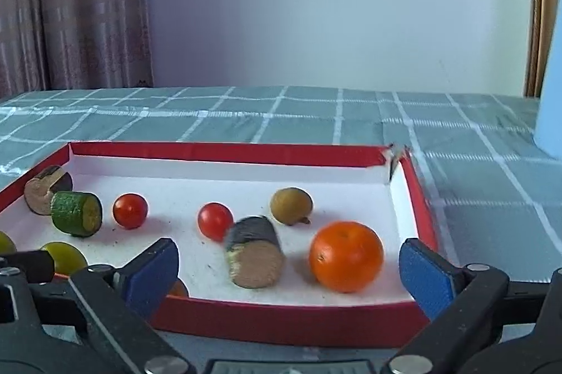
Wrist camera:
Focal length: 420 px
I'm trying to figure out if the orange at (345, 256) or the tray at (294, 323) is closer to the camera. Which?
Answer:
tray
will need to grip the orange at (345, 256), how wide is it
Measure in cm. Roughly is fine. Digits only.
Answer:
4
